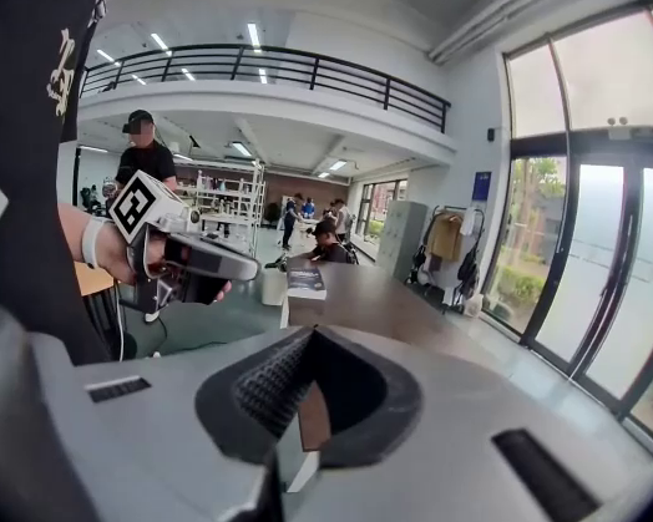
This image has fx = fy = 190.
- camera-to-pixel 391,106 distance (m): 2.7
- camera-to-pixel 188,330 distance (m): 1.5
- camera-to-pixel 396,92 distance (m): 2.6
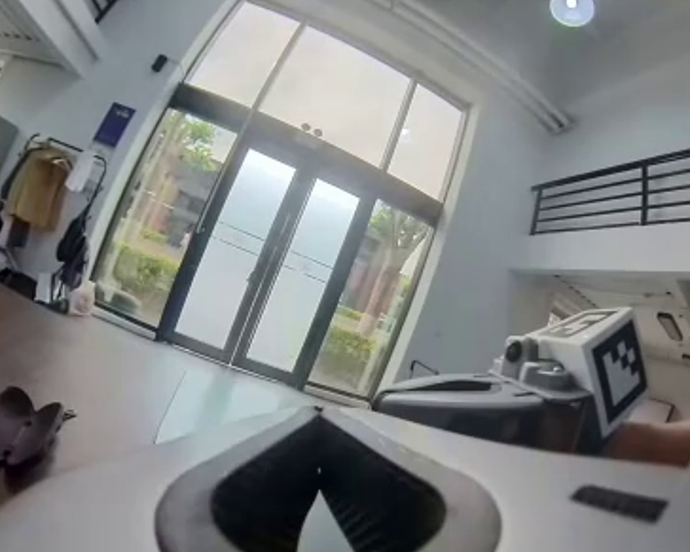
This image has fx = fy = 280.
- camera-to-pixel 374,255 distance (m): 3.5
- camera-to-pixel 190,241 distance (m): 2.8
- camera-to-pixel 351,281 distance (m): 3.4
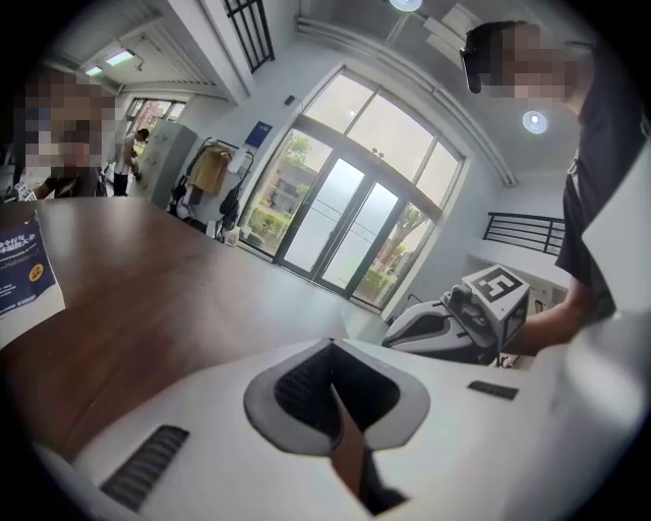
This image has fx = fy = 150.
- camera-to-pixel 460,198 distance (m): 2.7
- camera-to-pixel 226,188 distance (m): 2.2
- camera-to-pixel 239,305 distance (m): 0.4
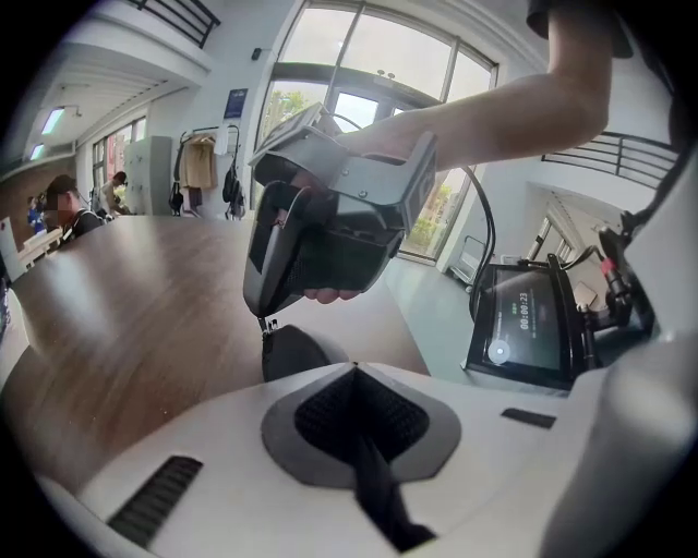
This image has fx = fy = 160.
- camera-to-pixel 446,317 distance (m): 1.7
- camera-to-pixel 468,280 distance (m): 2.5
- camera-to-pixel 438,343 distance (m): 1.3
